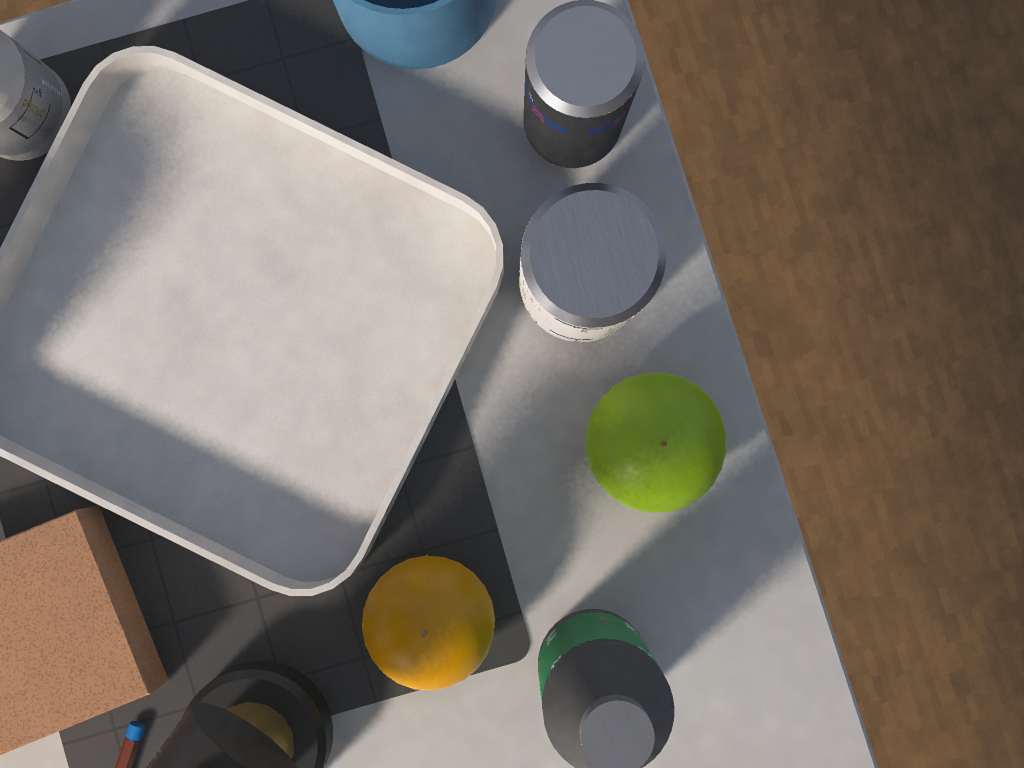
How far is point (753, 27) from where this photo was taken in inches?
65.15

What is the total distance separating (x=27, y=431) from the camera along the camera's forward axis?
2.476 ft

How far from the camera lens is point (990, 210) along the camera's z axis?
1.649 m

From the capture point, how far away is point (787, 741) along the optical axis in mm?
754

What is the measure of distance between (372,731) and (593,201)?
1.020ft

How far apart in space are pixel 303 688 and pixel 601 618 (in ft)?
0.513

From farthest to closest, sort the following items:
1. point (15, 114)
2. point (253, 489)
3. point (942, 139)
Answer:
1. point (942, 139)
2. point (253, 489)
3. point (15, 114)

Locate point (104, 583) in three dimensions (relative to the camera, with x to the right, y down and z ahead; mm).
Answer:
(-205, 101, 716)

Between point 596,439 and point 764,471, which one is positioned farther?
point 764,471

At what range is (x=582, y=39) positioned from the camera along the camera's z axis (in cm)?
63.0

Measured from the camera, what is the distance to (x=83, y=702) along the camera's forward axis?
2.343ft

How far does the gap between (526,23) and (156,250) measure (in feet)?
0.764

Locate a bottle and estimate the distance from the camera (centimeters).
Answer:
(603, 692), 60.1 centimeters

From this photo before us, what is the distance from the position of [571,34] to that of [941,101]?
3.741 feet

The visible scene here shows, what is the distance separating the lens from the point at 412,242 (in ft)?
2.485

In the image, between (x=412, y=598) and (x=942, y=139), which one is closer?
(x=412, y=598)

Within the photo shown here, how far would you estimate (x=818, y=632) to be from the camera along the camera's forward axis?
0.756m

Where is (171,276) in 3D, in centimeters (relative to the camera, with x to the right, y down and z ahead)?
(-18.2, -5.7, 75.7)
